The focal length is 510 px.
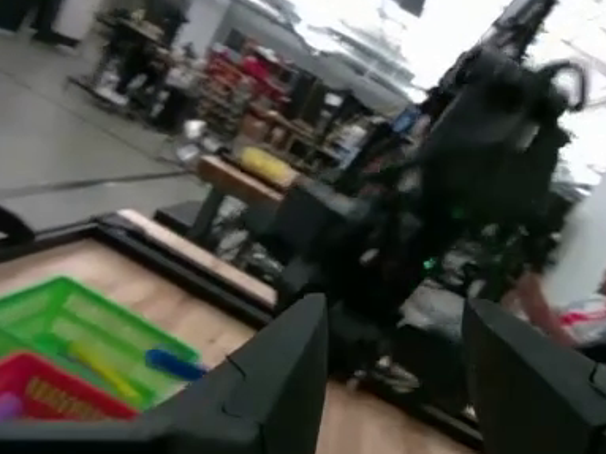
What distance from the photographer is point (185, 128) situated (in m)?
5.387

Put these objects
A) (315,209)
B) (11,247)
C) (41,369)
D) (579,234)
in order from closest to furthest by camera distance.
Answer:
(315,209)
(41,369)
(11,247)
(579,234)

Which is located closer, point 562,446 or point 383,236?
point 562,446

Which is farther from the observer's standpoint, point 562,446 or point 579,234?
point 579,234

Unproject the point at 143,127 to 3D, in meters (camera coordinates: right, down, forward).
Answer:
(-1.628, -1.026, 5.480)

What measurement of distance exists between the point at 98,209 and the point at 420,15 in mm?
3473

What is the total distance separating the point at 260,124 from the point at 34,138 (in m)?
2.033

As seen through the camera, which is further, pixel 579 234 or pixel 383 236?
pixel 579 234

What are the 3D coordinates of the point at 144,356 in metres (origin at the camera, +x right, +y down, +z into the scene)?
(-0.145, 0.120, 0.489)

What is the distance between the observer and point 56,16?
5.290 m

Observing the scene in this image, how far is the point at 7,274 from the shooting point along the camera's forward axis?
567mm

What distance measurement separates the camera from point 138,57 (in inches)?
211.24

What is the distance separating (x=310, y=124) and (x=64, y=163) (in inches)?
89.84

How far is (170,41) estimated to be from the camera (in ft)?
17.347

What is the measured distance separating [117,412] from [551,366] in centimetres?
36.5

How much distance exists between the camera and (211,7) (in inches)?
207.14

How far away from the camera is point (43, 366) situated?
37.9 cm

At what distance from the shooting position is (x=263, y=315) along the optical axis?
29.34 inches

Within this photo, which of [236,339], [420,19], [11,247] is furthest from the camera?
[420,19]

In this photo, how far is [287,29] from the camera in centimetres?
520.1

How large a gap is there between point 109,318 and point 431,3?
5.101 m

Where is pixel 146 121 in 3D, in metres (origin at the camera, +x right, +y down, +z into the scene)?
(-1.604, -1.097, 5.506)

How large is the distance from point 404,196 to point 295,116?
493.6 cm
